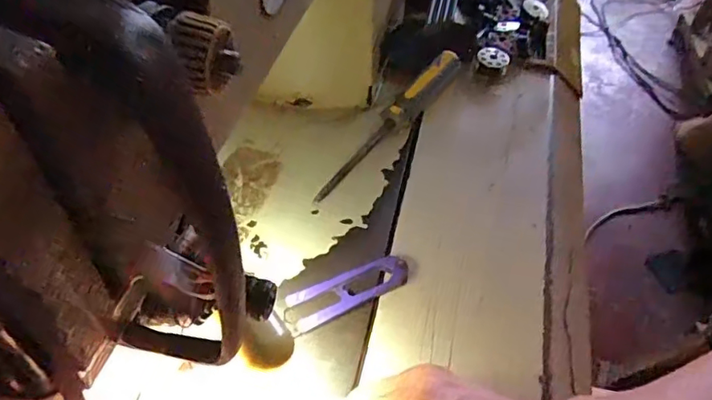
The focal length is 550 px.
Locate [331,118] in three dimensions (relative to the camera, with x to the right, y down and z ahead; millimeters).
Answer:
(-18, -60, 404)

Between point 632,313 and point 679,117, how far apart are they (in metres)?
0.684

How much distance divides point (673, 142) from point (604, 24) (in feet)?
1.891

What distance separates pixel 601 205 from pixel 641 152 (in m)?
0.180

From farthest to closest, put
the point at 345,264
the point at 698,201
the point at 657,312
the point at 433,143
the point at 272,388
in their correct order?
the point at 698,201 > the point at 657,312 > the point at 433,143 > the point at 345,264 > the point at 272,388

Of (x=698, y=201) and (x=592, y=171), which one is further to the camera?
(x=592, y=171)

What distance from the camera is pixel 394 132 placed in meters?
0.383

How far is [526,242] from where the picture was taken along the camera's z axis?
0.341 meters

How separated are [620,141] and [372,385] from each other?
57.96 inches

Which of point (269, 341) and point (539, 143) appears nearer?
point (269, 341)

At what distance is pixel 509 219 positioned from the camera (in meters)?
0.352

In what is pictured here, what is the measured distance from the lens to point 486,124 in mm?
397

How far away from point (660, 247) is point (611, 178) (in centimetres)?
30.3

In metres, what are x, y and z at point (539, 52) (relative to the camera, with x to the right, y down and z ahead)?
(0.153, -0.123, 0.458)

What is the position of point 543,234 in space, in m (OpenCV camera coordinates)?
(0.117, 0.022, 0.343)

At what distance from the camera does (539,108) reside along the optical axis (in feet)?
1.369

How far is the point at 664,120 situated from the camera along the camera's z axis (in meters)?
1.523

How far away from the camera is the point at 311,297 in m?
0.302

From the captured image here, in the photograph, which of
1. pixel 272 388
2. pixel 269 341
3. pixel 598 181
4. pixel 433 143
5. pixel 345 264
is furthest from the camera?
pixel 598 181

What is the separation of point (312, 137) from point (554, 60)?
21.8 centimetres

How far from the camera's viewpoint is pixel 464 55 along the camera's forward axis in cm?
43.3

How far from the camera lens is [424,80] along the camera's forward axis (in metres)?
0.409
